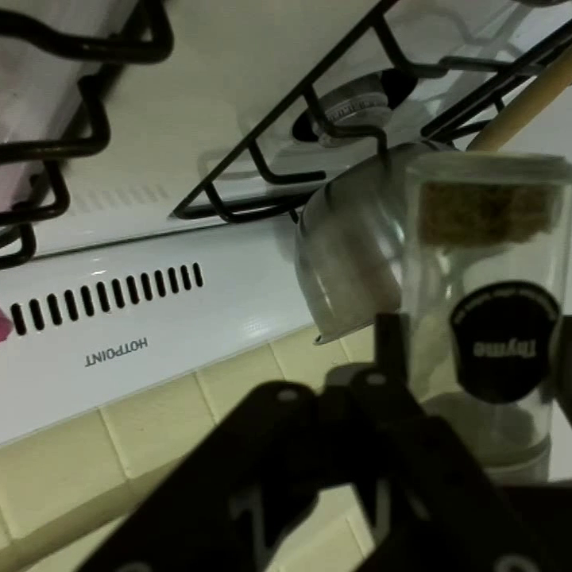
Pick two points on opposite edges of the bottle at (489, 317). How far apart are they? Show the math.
True size ≈ 3.8 cm
Opposite edges: (406, 313), (559, 321)
Size in the image = √((559 − 406)² + (321 − 313)²) = 153 px
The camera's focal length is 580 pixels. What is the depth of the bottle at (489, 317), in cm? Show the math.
Distance = focal length × true size / size in the image = 580 × 3.8 / 153 = 14.4 cm
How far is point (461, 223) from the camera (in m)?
0.137
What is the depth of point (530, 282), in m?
0.139
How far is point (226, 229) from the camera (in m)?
0.483
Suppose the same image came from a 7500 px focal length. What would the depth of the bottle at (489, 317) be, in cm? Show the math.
Distance = focal length × true size / size in the image = 7500 × 3.8 / 153 = 186.3 cm
